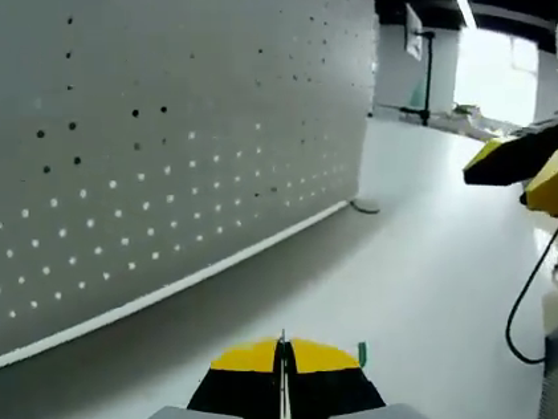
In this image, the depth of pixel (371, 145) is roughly 0.95 m.
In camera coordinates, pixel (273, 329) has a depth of 0.24 m.
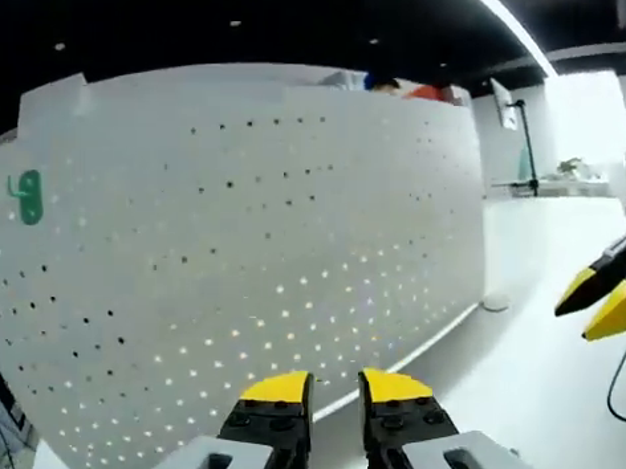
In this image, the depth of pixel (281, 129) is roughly 0.25 m.
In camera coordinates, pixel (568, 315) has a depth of 0.31 m.
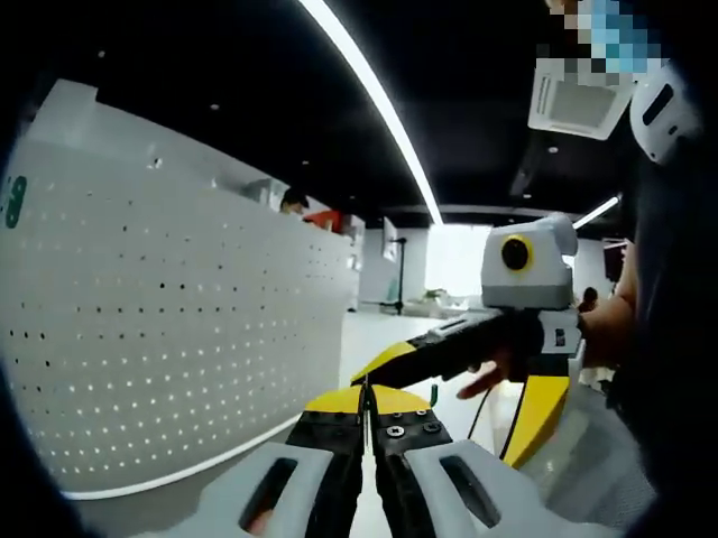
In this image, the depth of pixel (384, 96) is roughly 1.60 m.
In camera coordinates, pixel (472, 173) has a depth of 3.33 m.
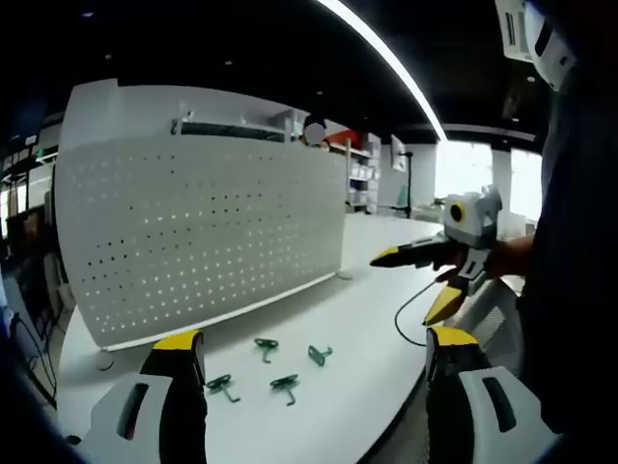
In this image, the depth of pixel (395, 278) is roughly 0.61 m.
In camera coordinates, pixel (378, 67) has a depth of 2.10 m.
